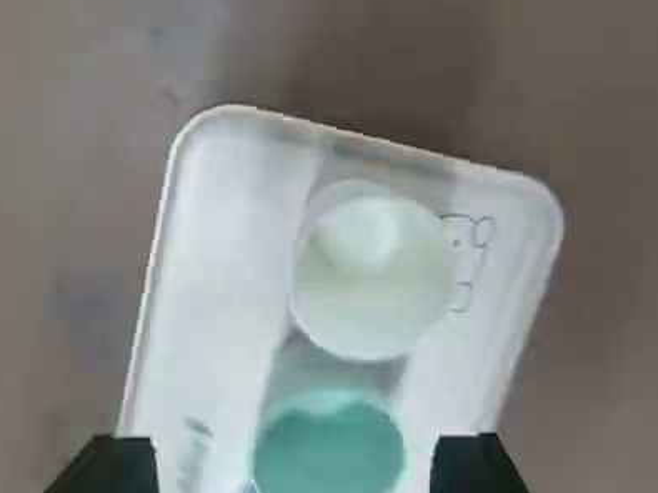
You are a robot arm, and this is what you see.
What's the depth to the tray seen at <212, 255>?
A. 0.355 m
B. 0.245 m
A.
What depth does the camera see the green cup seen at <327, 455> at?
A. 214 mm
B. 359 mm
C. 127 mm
B.
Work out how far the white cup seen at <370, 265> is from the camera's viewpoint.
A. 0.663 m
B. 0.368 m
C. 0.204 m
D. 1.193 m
B.
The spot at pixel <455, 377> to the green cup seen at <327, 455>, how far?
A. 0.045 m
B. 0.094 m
B.
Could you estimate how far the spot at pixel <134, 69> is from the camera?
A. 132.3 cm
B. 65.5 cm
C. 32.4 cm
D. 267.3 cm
C.
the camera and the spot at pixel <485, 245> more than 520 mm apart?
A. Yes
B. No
B.
